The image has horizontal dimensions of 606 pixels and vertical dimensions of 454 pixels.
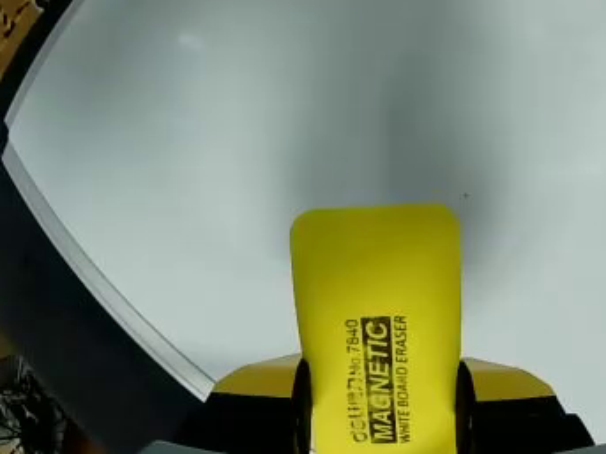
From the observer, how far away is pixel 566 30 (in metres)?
0.146

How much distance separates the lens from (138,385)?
207mm

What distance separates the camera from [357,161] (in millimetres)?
173

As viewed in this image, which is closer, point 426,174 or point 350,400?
point 350,400

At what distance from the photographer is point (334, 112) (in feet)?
0.573

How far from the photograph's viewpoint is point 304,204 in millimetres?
179

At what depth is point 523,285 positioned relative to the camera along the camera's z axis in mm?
159

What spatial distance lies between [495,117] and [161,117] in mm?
179

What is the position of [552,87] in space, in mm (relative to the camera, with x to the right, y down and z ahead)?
(126, -72, 151)

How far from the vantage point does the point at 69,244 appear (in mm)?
213

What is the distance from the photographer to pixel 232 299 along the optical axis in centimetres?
18.9

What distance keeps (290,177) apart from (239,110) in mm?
45

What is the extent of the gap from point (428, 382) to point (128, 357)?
19.1 centimetres

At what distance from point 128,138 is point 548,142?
9.13 inches

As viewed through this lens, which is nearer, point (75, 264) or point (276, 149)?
point (276, 149)

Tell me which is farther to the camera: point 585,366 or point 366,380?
point 585,366

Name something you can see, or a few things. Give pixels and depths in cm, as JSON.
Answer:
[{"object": "eraser", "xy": [375, 334], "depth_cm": 9.4}]

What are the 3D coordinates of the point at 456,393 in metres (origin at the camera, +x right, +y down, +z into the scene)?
(0.039, 0.046, 0.088)
